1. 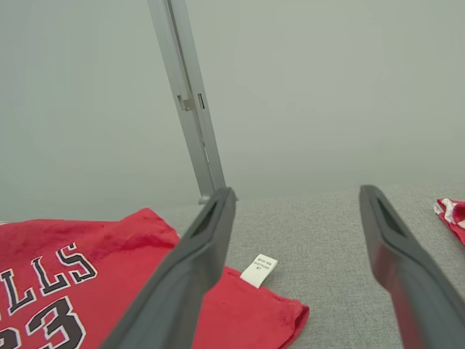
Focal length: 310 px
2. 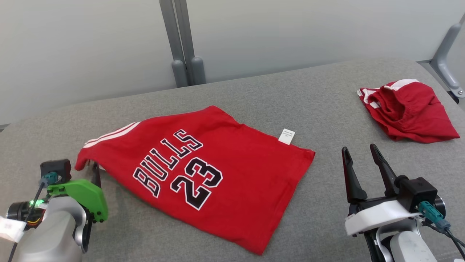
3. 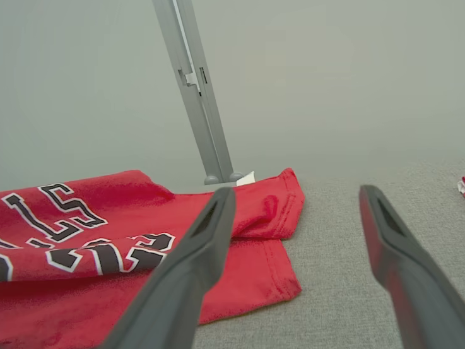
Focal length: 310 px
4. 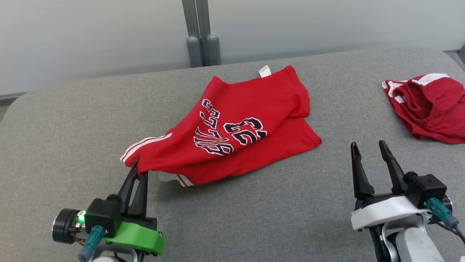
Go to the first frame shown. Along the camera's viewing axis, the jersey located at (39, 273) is 15 inches out.
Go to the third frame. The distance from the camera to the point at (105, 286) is 11 inches.
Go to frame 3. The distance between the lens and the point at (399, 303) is 3 inches.
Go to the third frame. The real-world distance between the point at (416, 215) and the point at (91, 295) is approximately 12 inches.
